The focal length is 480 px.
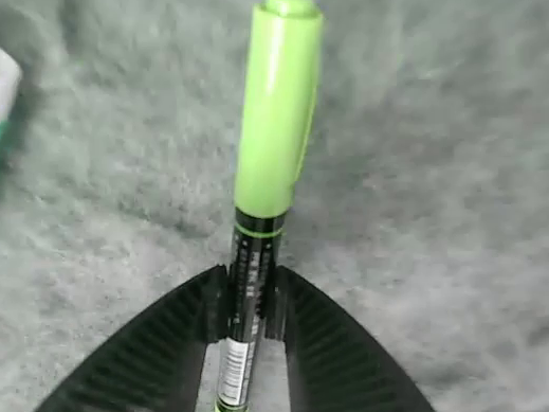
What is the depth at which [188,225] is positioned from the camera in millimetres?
132

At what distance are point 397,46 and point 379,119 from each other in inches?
0.67

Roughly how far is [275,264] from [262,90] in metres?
0.05

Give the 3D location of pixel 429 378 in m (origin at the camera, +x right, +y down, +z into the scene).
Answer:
(0.050, 0.056, 0.155)

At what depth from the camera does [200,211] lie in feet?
0.43

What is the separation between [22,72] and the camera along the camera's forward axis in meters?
0.11

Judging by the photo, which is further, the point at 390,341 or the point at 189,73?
the point at 390,341

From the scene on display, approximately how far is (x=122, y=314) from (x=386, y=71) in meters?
0.10

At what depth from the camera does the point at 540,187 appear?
0.12m

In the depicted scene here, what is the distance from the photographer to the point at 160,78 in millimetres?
113

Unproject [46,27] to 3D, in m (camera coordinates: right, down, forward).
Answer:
(-0.052, -0.040, 0.108)

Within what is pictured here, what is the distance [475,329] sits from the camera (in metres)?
0.14

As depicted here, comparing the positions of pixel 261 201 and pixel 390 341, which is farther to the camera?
pixel 390 341

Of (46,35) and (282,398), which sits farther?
(282,398)

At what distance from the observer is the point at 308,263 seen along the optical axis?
137mm

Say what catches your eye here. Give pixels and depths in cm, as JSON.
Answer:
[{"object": "green marker", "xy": [276, 112], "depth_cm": 9.4}]

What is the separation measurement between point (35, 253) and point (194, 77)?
0.07 metres

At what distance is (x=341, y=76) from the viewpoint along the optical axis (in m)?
0.11
